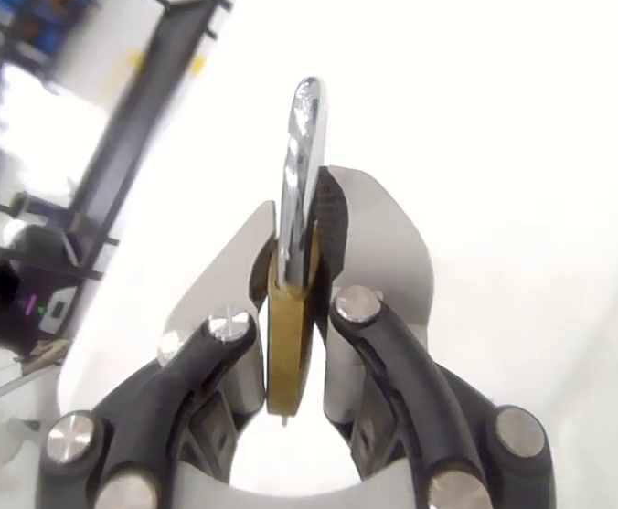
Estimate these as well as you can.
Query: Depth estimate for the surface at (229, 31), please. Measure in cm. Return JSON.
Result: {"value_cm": 44.0}
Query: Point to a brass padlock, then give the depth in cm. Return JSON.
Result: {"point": [286, 339], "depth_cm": 9.7}
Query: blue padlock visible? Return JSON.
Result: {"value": false}
